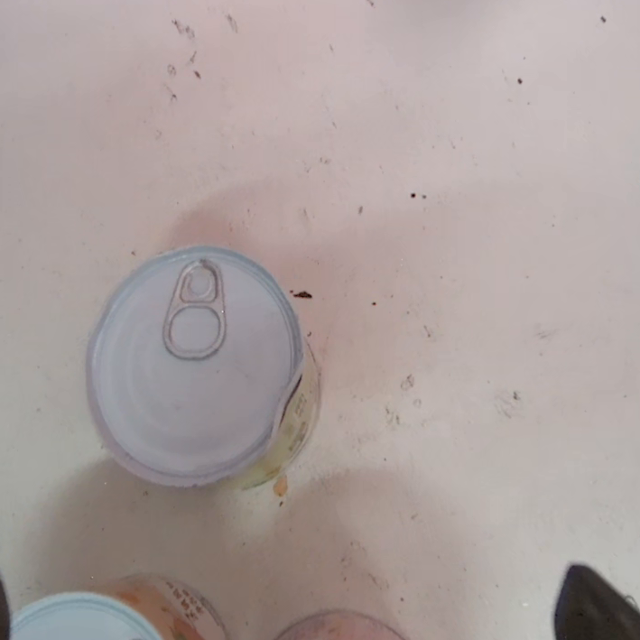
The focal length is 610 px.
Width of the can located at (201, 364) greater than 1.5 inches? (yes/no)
Yes

